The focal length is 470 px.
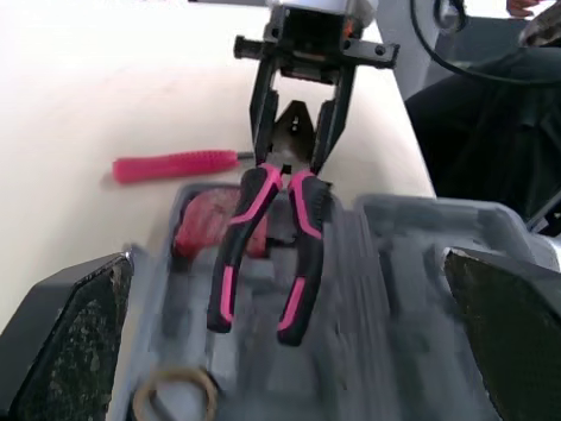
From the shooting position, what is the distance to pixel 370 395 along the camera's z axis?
0.738 feet

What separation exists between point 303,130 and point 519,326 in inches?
9.01

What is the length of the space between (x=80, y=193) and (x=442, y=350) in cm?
27.4

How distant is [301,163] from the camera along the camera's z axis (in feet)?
0.923

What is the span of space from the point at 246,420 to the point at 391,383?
7.3 cm

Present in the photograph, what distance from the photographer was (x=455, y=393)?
0.758 feet

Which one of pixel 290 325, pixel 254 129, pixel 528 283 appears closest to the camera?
pixel 528 283

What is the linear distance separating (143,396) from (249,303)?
0.254 feet

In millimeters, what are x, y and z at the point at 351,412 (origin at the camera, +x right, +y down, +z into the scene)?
(32, 92, 213)

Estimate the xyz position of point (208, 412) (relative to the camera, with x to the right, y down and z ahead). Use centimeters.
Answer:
(-3.4, 9.4, 21.5)

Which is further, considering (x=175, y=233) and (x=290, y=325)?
(x=175, y=233)

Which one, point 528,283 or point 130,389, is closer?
point 528,283

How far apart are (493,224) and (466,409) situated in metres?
0.146

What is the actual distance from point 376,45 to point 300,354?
0.173 m

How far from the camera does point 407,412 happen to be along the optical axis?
22.3 centimetres

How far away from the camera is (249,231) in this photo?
0.237 metres

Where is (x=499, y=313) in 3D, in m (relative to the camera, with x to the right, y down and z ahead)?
(0.039, 0.018, 0.085)

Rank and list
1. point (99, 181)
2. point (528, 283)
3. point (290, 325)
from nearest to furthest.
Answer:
point (528, 283) → point (290, 325) → point (99, 181)

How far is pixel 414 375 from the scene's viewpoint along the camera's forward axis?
0.782 ft

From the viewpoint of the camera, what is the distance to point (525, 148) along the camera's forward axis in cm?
78.0

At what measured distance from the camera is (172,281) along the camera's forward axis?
0.276 meters

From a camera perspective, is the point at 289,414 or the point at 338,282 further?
the point at 338,282

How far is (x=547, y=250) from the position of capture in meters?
0.394
